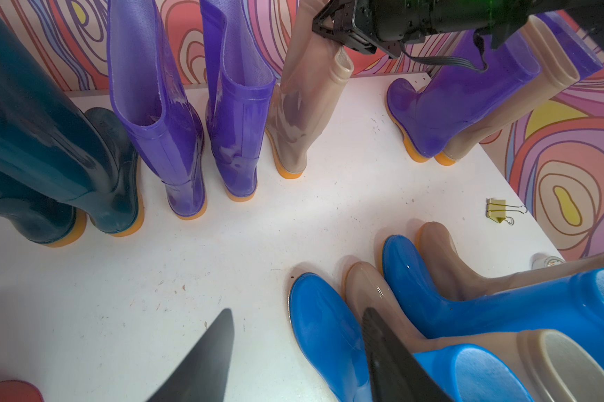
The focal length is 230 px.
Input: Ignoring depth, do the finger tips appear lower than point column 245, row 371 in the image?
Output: no
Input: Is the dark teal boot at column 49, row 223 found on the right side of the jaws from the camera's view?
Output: no
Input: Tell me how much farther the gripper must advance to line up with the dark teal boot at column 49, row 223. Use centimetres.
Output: 19.7
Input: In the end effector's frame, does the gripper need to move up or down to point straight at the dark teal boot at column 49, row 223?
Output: down
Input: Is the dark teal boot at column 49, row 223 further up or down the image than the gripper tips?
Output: up
